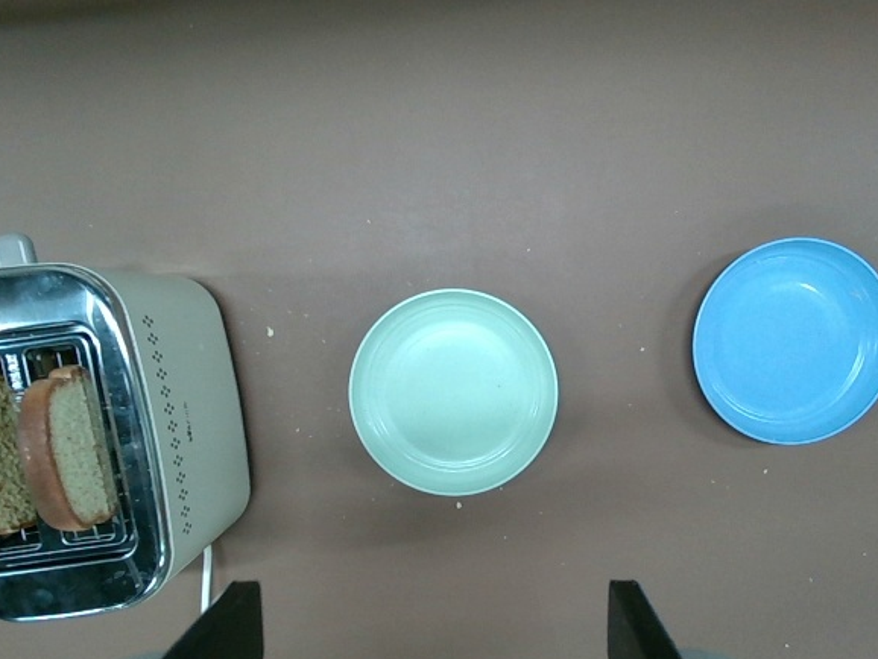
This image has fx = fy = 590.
Operator: Where, right or left, would the toaster be in a top-bottom flipped copy of the picture?
Robot: Left
Operator: When adding a border on one side to centre the toaster, which side gets the border, left or right?
Robot: Left
